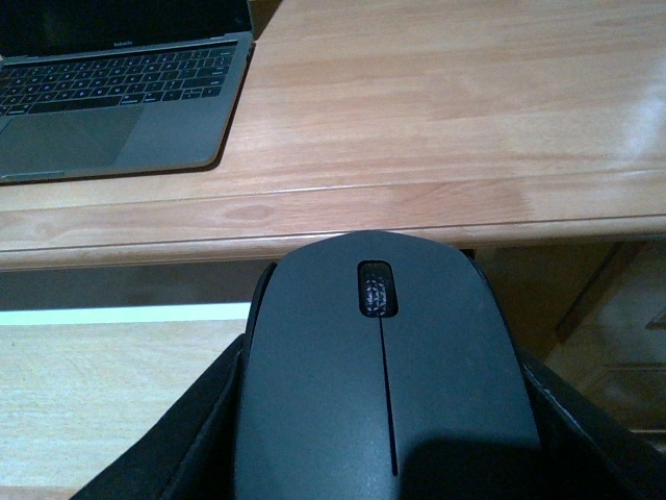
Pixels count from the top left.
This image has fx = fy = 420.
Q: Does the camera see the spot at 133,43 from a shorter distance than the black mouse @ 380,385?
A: no
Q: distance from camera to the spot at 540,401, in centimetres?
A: approximately 7.9 cm
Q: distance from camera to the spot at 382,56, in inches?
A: approximately 15.6 in
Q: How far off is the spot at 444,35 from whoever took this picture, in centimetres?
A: approximately 40.5 cm
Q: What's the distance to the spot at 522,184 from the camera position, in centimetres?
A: approximately 27.7 cm
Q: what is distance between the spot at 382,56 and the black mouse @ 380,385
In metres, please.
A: approximately 0.388 m
